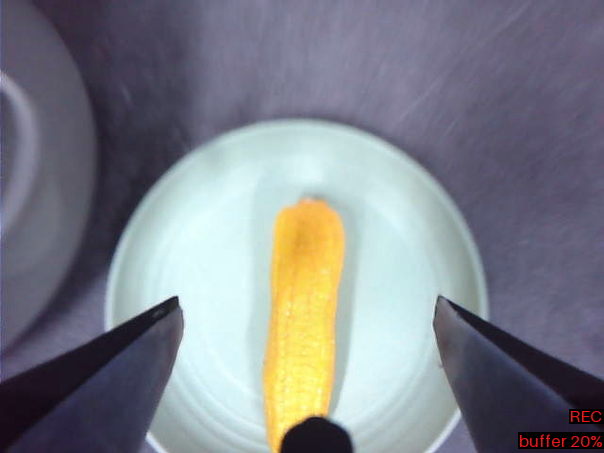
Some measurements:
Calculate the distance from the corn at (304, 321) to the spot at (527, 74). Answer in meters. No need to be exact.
0.21 m
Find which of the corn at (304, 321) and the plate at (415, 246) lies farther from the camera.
The plate
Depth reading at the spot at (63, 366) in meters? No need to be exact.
0.07 m
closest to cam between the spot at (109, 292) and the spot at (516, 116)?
The spot at (109, 292)
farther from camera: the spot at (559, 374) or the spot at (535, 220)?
The spot at (535, 220)
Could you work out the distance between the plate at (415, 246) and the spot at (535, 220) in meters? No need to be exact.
0.08 m
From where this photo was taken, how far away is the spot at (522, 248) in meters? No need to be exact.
0.25 m
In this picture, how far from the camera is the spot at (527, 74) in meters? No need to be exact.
0.27 m
